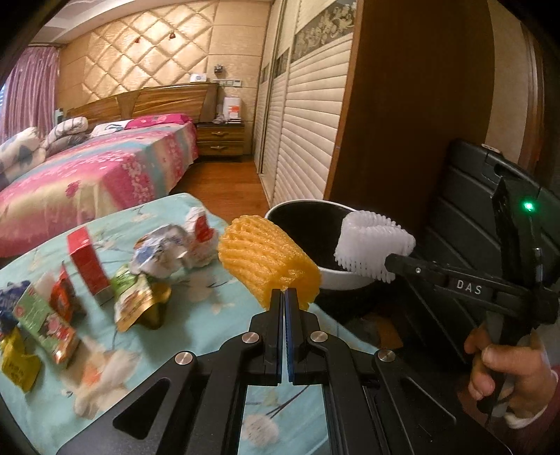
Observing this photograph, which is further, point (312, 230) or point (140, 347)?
point (312, 230)

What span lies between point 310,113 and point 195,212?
602mm

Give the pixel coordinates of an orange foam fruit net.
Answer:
[266, 265]

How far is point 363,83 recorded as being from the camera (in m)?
0.353

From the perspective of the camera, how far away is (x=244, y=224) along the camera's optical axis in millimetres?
158

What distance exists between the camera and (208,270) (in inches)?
10.45

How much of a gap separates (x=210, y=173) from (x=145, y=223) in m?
1.612

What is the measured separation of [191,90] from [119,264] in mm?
2176

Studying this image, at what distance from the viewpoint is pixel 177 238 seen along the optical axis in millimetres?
224

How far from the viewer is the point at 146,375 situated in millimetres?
145

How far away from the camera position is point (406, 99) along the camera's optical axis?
378 mm

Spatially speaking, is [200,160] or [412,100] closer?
[412,100]

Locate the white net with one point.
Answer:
(373, 245)

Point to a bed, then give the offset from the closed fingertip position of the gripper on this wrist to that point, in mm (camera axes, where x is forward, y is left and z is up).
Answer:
(98, 179), offset (361, 578, 225)

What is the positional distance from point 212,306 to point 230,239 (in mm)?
108

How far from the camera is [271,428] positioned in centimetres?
12.9

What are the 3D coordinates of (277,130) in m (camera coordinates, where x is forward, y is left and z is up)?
(1.201, 0.042, 0.650)

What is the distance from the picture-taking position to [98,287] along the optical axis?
0.182 meters

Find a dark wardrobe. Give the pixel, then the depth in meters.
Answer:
(403,123), 0.417 meters

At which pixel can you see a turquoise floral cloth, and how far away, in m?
(196, 326), 0.201 m

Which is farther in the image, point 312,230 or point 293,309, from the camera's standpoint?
point 312,230

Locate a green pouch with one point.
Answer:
(137, 301)

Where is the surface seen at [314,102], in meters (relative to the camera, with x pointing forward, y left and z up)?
(0.634, -0.103, 0.463)
